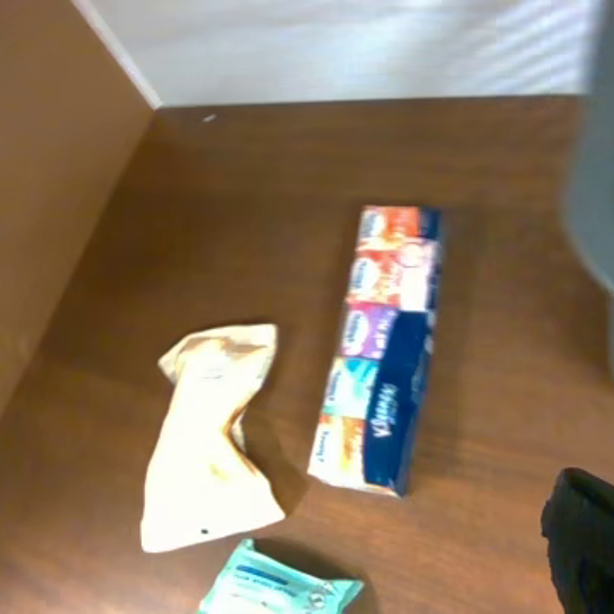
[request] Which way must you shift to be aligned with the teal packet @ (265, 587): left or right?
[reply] left
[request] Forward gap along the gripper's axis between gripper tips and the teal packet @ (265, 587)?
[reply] 231 mm
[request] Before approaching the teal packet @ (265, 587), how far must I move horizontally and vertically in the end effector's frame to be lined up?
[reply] 11 mm left, 327 mm down
